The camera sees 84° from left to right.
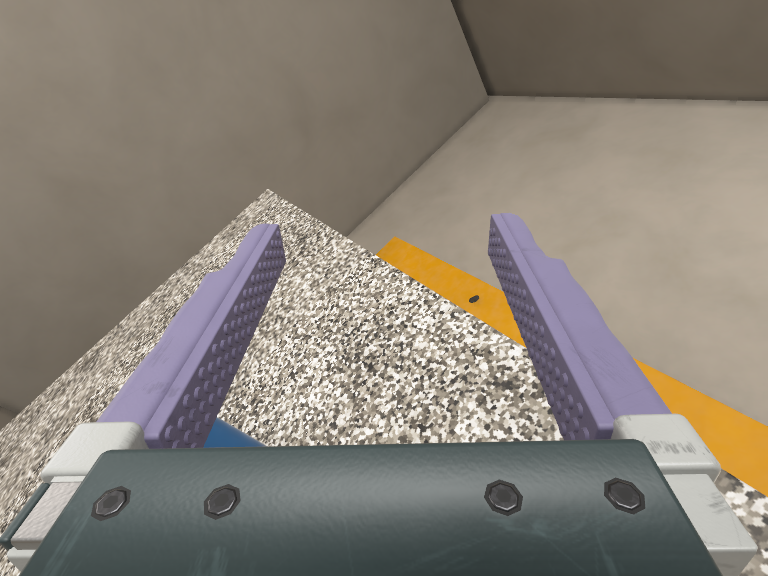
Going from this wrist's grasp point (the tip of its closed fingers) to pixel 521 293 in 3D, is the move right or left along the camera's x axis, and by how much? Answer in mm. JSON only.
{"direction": "right", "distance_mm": 38}

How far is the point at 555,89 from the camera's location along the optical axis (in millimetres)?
2084

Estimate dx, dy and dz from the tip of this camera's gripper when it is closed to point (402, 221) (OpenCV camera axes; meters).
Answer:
(0.091, -0.310, 1.946)

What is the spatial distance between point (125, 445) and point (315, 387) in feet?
1.432

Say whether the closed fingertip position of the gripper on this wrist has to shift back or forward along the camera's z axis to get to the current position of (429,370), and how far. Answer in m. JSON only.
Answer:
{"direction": "forward", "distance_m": 0.265}

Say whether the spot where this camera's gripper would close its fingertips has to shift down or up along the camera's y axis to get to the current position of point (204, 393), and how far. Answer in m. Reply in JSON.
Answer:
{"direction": "down", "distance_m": 0.044}

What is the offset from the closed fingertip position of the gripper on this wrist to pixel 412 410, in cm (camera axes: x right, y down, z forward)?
(2.7, 13.8, 24.5)

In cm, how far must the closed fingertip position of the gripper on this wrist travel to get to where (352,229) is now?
215.5

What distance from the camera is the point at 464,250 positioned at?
5.723 feet

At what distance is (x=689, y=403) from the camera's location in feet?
3.278

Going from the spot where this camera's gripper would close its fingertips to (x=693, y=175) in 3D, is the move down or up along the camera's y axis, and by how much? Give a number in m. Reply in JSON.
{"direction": "up", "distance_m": 0.352}

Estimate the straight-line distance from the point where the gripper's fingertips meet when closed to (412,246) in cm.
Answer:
177.8

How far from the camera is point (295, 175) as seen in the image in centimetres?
202.6

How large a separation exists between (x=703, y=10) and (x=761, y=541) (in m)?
1.758

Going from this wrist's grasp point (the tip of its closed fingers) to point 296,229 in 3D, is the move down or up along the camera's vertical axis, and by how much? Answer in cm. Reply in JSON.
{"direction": "up", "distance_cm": 9.0}

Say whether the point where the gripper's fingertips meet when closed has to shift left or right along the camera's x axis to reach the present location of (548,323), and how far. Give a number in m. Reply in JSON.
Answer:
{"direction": "right", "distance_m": 0.039}

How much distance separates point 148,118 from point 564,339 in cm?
193.9

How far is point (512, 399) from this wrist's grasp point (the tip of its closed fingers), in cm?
25.7

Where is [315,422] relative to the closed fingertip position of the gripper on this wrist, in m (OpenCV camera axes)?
(-0.075, 0.167, 0.300)

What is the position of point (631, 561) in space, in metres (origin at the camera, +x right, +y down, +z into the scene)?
(0.028, 0.031, 0.048)
